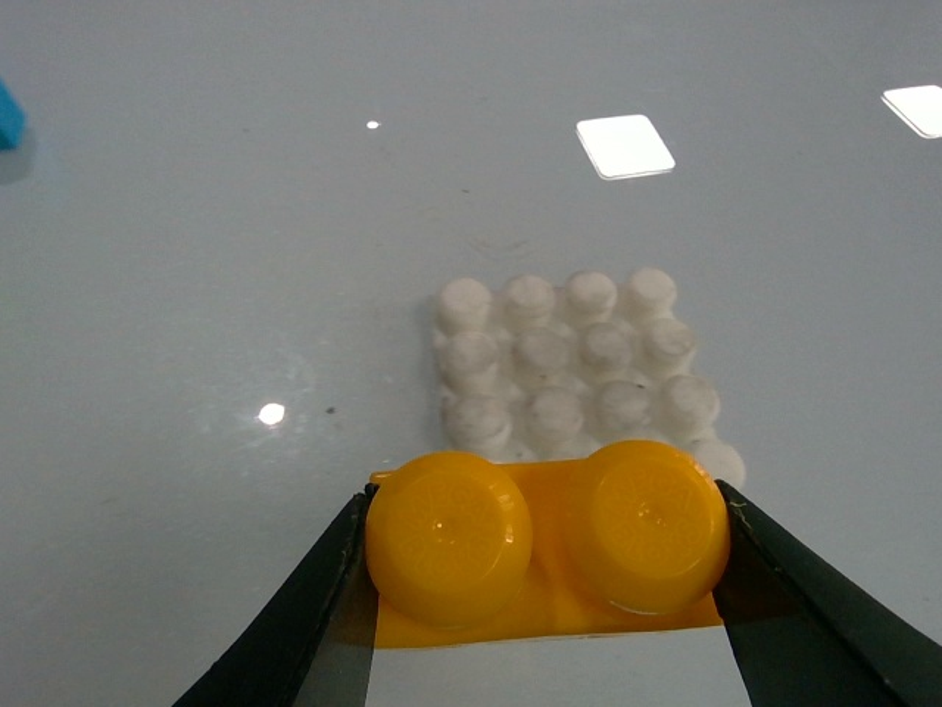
A grasp on the yellow block requires a jaw opening of about 28 mm.
The longest side of the yellow block is approximately 53 mm.
The z-distance from the camera to the yellow block is 88 mm.
